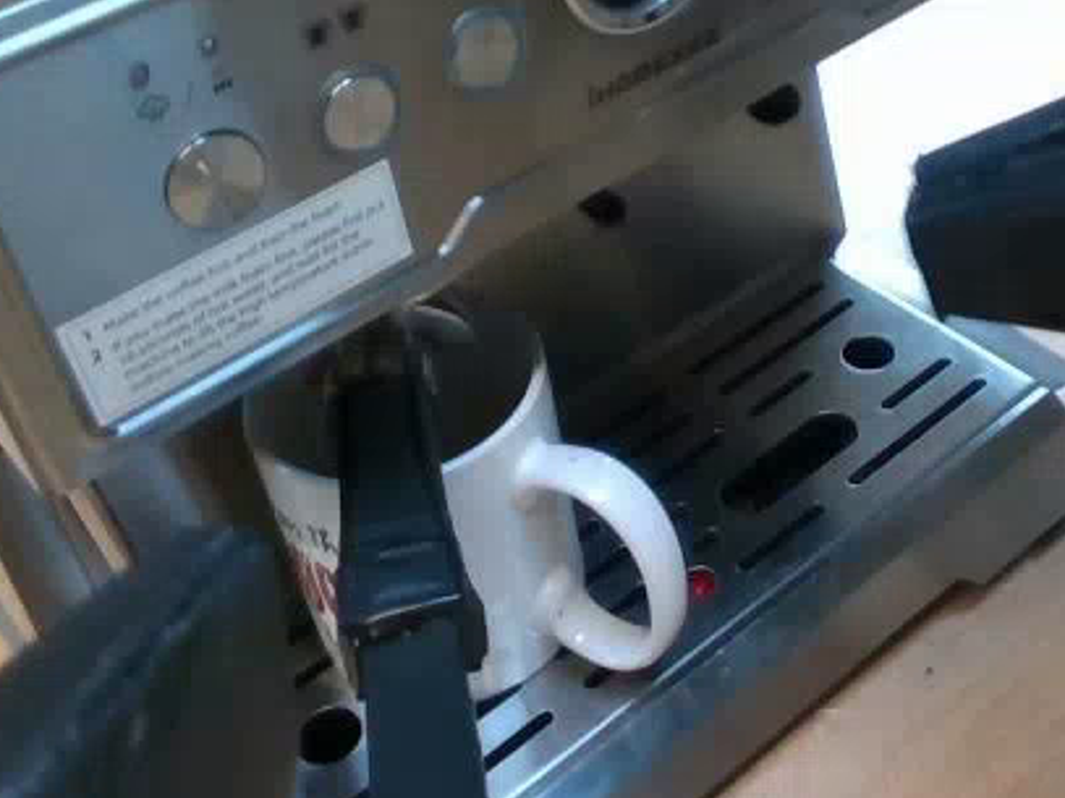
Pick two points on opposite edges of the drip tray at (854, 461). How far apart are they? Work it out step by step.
Real span ≈ 12.5 cm
Edges: (617, 389), (841, 676)
Apparent span = √((841 − 617)² + (676 − 389)²) = 364 px
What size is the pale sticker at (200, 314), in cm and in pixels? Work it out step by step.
Real span ≈ 6.8 cm
Edges: (78, 378), (401, 211)
Apparent span = √((401 − 78)² + (378 − 211)²) = 364 px
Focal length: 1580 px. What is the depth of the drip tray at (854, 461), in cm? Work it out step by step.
Depth = focal length × real span / apparent span = 1580 × 12.5 / 364 = 54.3 cm
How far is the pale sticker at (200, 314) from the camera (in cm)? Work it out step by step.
Depth = focal length × real span / apparent span = 1580 × 6.8 / 364 = 29.5 cm
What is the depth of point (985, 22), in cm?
83.3
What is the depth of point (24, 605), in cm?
43.8
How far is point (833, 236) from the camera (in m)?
0.61
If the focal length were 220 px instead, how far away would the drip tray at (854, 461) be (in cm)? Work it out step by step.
Depth = focal length × real span / apparent span = 220 × 12.5 / 364 = 7.6 cm
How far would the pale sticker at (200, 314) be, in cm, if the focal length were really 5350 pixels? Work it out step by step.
Depth = focal length × real span / apparent span = 5350 × 6.8 / 364 = 99.9 cm
